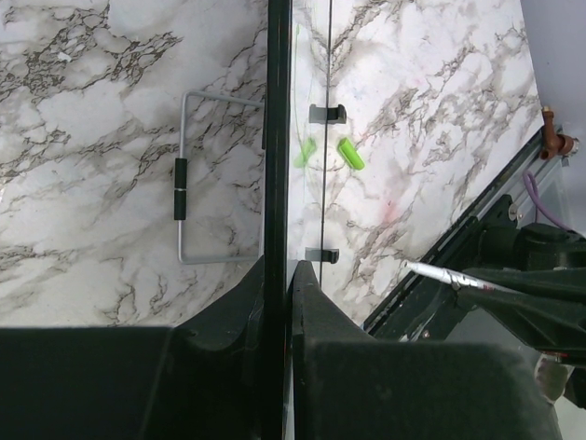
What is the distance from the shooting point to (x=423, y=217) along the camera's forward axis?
511mm

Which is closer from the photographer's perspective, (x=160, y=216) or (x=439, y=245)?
(x=160, y=216)

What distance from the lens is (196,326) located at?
0.079 m

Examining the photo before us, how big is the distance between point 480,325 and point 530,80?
435mm

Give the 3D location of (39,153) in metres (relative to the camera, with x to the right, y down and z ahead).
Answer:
(-0.186, -0.049, 0.267)

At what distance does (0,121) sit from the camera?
0.254 metres

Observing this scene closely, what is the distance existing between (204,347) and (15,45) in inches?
12.24

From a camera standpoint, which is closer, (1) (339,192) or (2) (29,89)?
(2) (29,89)

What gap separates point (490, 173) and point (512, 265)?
155mm

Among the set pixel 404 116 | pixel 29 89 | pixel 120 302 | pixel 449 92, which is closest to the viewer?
pixel 29 89

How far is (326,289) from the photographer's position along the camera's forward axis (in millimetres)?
429

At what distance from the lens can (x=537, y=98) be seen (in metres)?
0.647

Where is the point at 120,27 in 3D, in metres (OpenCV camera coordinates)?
(-0.135, -0.151, 0.286)

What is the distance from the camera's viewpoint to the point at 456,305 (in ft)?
1.882

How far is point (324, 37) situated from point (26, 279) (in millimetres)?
347

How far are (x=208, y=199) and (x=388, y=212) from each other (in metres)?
0.243

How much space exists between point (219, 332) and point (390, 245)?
17.00 inches

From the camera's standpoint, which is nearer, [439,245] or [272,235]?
[272,235]

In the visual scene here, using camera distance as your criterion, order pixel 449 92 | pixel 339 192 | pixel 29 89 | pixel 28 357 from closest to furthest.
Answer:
pixel 28 357, pixel 29 89, pixel 339 192, pixel 449 92

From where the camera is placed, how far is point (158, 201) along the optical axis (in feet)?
1.037

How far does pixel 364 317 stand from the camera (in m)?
0.469

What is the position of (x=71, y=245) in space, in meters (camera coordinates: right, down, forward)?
(-0.173, 0.020, 0.284)

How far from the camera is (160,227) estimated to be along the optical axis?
31.9cm
